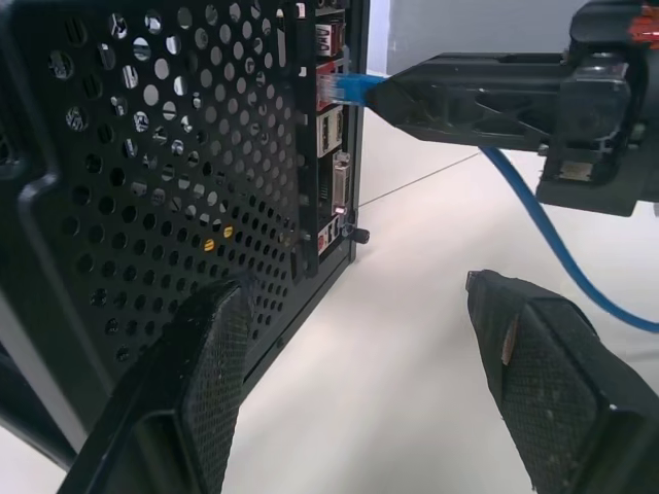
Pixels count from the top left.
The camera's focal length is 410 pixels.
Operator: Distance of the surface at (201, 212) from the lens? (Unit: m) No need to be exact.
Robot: 0.13 m
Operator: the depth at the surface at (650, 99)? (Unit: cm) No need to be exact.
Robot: 10 cm
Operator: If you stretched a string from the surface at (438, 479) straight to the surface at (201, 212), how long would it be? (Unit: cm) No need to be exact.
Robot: 14 cm
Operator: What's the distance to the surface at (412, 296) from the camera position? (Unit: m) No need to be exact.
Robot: 0.25 m
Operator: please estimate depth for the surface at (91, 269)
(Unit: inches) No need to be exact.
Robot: 4 in
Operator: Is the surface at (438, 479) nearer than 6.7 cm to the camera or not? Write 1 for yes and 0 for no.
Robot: 0
